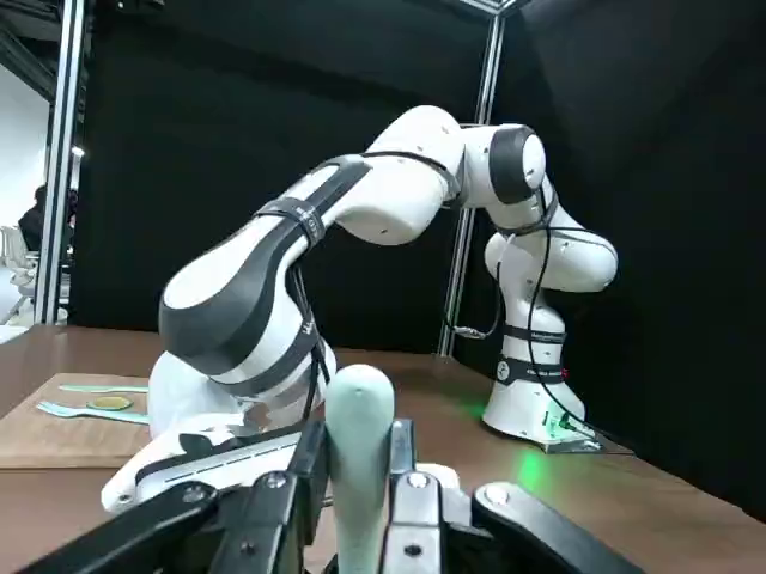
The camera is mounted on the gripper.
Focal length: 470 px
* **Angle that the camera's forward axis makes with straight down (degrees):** 87 degrees
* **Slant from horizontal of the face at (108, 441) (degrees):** 2 degrees
